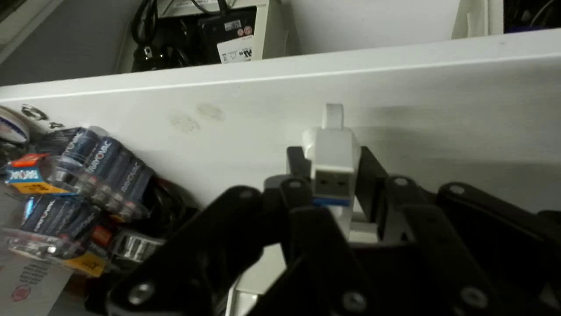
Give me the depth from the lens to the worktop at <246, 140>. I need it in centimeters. About 23.0 cm.
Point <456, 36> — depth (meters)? About 0.448 m.
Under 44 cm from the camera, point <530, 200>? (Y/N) Y.
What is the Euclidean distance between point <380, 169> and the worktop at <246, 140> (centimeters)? About 11.3 cm.
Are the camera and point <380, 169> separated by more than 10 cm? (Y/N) Y.
